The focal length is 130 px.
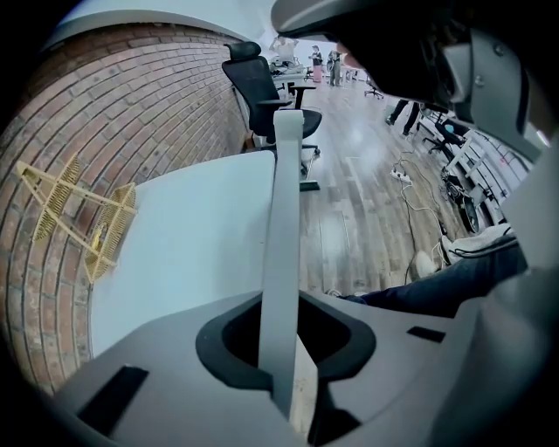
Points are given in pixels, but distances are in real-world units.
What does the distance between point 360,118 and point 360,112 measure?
0.41 meters

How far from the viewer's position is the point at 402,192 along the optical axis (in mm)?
1015

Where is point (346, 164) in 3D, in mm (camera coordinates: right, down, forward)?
(696, -658, 1256)

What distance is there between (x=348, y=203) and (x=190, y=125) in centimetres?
131.2

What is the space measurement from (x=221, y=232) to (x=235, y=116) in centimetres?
171.1

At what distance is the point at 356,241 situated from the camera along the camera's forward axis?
892mm

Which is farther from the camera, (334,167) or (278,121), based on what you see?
(334,167)

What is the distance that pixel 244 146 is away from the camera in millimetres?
1541

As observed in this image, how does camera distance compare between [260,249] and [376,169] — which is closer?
[260,249]

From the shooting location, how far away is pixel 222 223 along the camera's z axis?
7.62 inches

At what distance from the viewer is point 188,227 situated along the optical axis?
0.660 ft

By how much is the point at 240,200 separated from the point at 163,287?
19.5 cm

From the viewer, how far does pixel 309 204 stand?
3.549 ft

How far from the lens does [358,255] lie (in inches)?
33.41

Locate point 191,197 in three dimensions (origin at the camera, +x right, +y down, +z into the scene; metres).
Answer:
(-0.177, -0.056, 0.229)

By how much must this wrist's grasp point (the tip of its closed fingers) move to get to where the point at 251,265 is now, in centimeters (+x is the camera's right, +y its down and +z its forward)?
(-4.5, -0.3, 5.0)

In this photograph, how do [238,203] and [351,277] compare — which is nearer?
[238,203]

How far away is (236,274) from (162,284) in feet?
0.46

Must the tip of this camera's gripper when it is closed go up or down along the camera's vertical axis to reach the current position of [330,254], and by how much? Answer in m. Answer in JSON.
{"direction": "down", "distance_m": 0.147}

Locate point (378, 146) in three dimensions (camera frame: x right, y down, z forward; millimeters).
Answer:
(1302, -1069, 1370)

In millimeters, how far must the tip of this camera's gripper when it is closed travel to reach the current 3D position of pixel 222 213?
155

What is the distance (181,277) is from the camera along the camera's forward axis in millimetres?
166

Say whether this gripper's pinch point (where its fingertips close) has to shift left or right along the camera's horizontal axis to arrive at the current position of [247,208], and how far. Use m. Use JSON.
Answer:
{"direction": "left", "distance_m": 0.059}

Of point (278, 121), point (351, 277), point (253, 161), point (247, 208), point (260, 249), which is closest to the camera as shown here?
point (278, 121)

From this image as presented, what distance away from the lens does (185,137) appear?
62.2 cm

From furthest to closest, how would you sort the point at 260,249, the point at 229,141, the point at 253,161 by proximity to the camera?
the point at 229,141 → the point at 253,161 → the point at 260,249

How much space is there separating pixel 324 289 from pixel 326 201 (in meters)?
0.69
